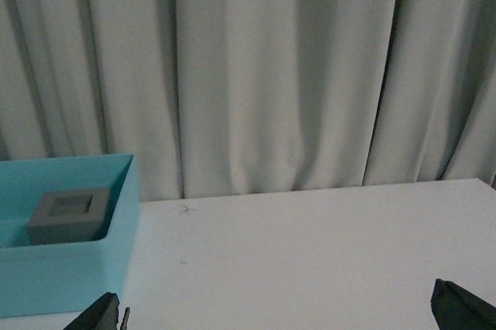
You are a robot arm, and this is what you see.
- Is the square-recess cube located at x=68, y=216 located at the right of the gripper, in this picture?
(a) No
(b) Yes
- (a)
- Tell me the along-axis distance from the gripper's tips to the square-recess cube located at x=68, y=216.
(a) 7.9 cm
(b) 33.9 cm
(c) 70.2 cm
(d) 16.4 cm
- (b)
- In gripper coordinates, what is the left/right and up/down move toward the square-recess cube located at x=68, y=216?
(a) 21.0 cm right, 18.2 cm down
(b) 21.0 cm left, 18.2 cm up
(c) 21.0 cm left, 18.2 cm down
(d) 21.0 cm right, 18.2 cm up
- (c)
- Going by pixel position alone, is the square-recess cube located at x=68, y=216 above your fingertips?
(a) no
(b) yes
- (b)
